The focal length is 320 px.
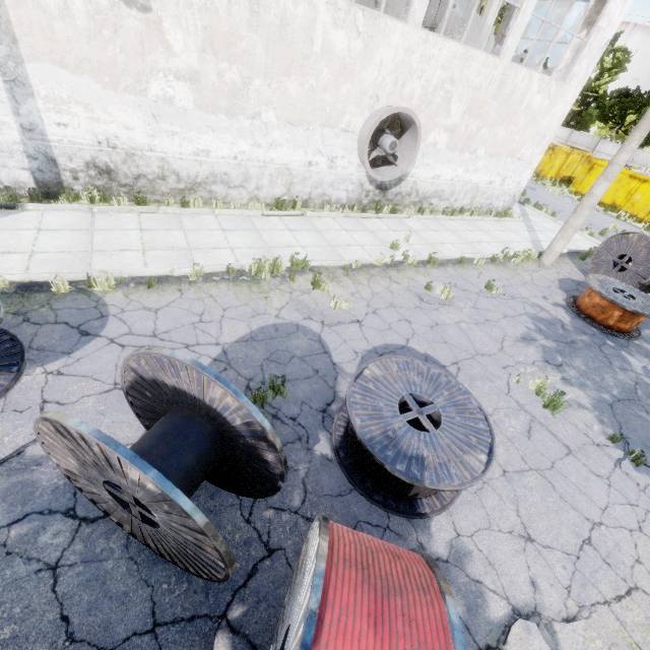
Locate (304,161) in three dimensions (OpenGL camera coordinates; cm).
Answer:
(-67, 527, -1050)

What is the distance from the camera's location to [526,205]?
1903 centimetres

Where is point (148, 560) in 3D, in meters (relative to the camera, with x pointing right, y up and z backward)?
(-1.82, -2.43, -3.36)

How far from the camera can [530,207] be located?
18.9 meters

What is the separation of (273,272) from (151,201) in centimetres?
465

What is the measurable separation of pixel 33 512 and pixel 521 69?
56.2 ft

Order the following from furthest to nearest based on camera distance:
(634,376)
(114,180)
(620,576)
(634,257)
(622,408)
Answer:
(634,257), (114,180), (634,376), (622,408), (620,576)

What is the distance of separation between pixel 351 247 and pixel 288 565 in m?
8.24

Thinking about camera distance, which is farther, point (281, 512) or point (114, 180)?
point (114, 180)

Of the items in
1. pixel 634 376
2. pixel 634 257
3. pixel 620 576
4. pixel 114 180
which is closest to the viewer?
pixel 620 576

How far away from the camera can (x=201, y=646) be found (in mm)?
2979

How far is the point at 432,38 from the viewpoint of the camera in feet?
31.8

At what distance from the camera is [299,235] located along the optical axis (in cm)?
984

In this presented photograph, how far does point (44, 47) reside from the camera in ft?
21.9

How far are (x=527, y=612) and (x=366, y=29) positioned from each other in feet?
41.0

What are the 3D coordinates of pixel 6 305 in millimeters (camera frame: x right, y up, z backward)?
(-5358, 333, -5469)

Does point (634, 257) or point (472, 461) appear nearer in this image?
point (472, 461)

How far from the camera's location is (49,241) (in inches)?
277

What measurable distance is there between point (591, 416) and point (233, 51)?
1151 cm

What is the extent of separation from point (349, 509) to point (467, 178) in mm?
14270

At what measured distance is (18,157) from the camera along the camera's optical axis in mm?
7609

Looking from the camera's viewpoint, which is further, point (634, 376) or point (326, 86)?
point (326, 86)

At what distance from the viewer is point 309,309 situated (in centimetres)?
711
